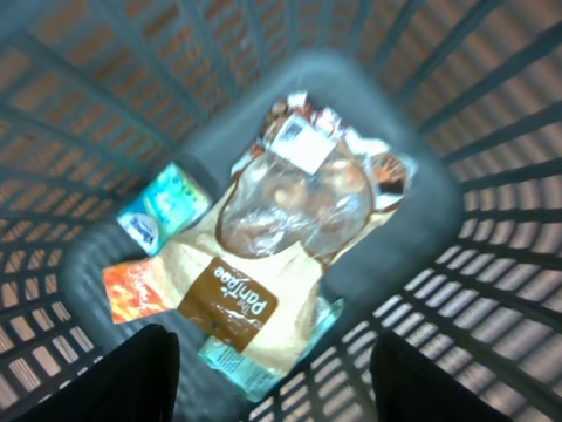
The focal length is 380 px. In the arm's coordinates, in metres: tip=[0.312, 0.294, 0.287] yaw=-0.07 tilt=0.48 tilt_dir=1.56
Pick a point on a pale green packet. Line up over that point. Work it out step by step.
Pale green packet: pixel (240, 369)
Spot straight below the gripper: (278, 259)
Offset right in the image ≈ -0.034 m
Offset up in the image ≈ -0.101 m
Image right, in the arm's axes = (cos(yaw), sin(yaw)) = (cos(-0.07), sin(-0.07)) = (0.998, -0.070)
Image up, in the arm's axes = (-sin(yaw), cos(yaw)) = (0.070, 0.998)
Move = offset right · image right + offset up · image up = -0.034 · (0.998, -0.070) + (-0.101) · (0.070, 0.998) = (-0.041, -0.098) m
Goal = tip + move = (0.312, 0.294) + (-0.041, -0.098) = (0.271, 0.196) m
Length of the move = √((-0.041)² + (-0.098)²) = 0.106 m
Lined up already (within 0.02 m)? 0.106 ≥ 0.02, so no
